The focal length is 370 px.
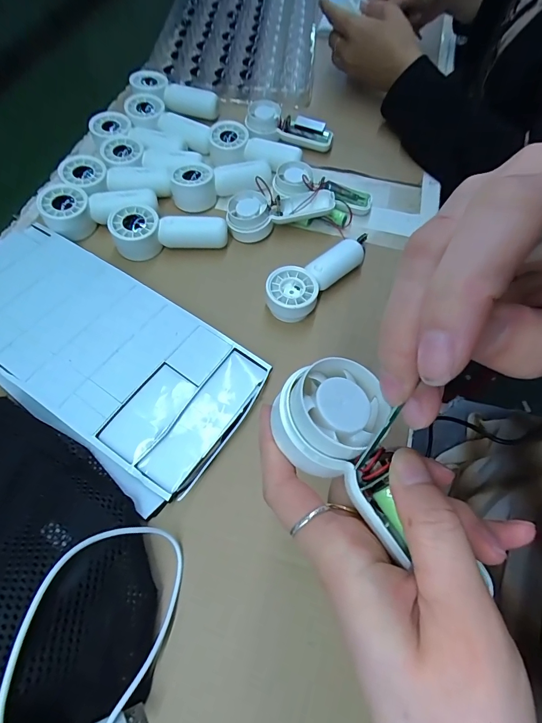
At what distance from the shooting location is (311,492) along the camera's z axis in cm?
14.4

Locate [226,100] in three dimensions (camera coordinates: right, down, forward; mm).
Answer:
(-60, -353, 499)

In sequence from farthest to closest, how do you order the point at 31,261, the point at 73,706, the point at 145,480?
the point at 31,261 > the point at 145,480 > the point at 73,706

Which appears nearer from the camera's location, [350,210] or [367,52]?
[350,210]

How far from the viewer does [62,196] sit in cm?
36.5

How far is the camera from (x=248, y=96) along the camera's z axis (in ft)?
1.612

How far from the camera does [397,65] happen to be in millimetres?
450

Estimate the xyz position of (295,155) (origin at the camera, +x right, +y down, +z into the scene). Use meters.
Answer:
(0.028, -0.234, 0.419)

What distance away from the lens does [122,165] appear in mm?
402

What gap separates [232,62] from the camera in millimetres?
534

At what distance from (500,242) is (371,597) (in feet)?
0.351

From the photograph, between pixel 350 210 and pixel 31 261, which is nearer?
pixel 31 261

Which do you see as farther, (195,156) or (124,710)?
(195,156)

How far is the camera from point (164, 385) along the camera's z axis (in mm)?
298

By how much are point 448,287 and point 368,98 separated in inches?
21.80

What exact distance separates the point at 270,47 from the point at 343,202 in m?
0.341

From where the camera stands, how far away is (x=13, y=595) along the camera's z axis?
7.31 inches

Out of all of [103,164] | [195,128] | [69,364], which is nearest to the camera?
[69,364]

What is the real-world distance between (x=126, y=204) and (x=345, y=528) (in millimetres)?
360

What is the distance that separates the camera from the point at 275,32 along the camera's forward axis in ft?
1.871

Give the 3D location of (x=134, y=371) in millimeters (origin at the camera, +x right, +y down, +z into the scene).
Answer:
(-110, 8, 297)

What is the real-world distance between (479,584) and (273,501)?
7.2 centimetres

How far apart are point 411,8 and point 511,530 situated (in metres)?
0.679
